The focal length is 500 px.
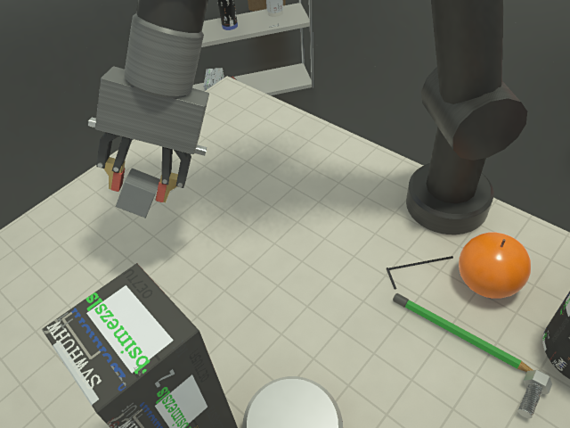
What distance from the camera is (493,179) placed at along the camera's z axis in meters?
1.719

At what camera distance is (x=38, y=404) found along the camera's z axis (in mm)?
484

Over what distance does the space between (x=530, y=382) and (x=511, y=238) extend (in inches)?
5.34

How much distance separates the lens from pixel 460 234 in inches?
22.94

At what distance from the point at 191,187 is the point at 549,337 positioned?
44.1 cm

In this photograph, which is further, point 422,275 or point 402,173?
point 402,173

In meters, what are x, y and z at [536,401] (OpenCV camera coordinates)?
(0.218, 0.162, 0.447)

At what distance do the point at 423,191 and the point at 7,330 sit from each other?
0.491m

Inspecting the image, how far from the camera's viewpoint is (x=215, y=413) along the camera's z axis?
365 mm

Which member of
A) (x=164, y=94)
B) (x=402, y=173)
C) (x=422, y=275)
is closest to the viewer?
(x=164, y=94)

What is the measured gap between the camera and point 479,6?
1.298 feet

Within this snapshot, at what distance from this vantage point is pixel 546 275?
54.4 centimetres

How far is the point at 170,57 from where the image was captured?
408 millimetres

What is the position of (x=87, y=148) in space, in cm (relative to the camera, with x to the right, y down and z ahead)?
(-78.7, -26.1, 198.1)

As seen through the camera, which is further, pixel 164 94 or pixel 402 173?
pixel 402 173

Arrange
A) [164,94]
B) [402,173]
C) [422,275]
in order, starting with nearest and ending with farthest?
[164,94] < [422,275] < [402,173]

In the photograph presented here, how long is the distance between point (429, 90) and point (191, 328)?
1.166 feet

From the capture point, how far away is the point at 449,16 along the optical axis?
0.409m

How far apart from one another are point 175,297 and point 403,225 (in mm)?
278

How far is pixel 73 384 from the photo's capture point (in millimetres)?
495

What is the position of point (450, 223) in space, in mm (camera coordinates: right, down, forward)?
(183, 10, 569)

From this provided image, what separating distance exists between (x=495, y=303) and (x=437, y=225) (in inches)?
4.08
